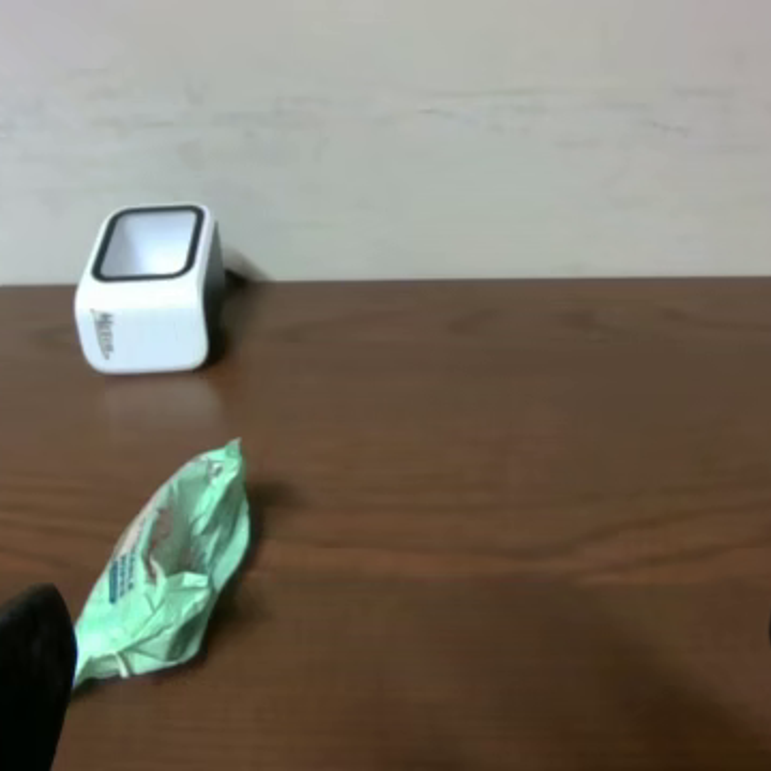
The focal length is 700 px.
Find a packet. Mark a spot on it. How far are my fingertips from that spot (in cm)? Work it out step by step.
Where the fingertips would meet: pixel (405, 637), depth ≈ 9.5 cm
Packet: pixel (183, 545), depth ≈ 29.0 cm
Ahead = object depth − fingertip depth = 29.0 − 9.5 = 19.5 cm
Right of the fingertips ≈ -9.3 cm
Down from the fingertips ≈ 3.3 cm
Straight-line distance = √(ahead² + right² + down²) = √(19.5² + (-9.3)² + 3.3²) = 21.9 cm
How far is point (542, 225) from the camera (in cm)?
57.7
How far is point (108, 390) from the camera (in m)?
0.47
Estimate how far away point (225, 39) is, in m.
0.52
